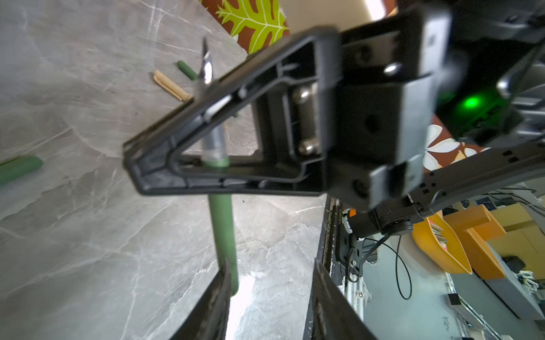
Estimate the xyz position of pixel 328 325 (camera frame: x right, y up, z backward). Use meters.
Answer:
(0.022, -0.058, -0.075)

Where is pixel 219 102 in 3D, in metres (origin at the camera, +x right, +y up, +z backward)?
(-0.019, 0.022, -0.069)

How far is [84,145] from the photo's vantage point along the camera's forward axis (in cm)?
21.0

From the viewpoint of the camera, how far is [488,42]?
0.093m

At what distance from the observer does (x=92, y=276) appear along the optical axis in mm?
169

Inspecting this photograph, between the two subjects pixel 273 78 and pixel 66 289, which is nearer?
pixel 273 78

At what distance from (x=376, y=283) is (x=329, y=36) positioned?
0.487m

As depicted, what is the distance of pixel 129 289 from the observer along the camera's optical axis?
179mm

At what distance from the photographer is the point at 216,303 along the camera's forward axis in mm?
70

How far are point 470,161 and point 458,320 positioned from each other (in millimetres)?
559

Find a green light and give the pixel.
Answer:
(472, 102)

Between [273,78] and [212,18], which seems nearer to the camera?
[273,78]

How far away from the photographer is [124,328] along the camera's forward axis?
0.167 metres

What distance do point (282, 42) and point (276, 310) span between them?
290 millimetres

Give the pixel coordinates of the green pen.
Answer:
(220, 224)

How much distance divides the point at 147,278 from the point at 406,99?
246mm

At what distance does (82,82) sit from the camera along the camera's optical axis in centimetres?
24.0

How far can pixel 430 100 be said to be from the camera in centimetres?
6.7
